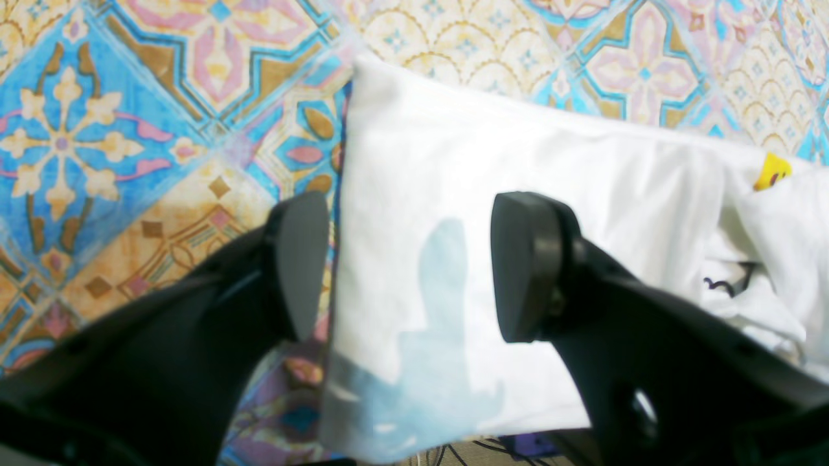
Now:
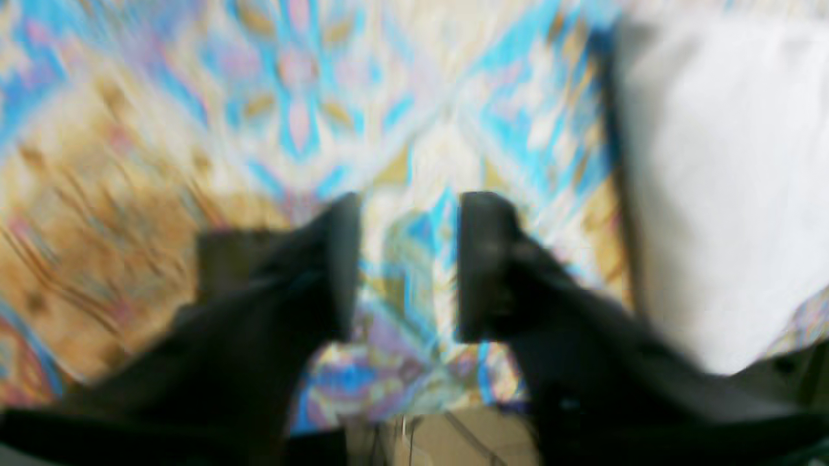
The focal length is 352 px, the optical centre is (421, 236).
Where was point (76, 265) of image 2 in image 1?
hidden
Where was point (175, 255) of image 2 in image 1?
hidden
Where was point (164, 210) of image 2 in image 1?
hidden
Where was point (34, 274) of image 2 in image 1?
hidden
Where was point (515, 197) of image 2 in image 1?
hidden
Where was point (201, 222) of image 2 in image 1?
hidden
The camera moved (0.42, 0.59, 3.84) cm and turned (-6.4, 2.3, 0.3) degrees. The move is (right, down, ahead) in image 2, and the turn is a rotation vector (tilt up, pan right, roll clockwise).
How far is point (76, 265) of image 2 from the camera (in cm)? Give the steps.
Match in image 1: hidden, so can't triangulate
Depth by eye ~ 11.8 cm
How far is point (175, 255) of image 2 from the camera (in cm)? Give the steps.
Match in image 1: hidden, so can't triangulate
Depth by eye ~ 12.7 cm
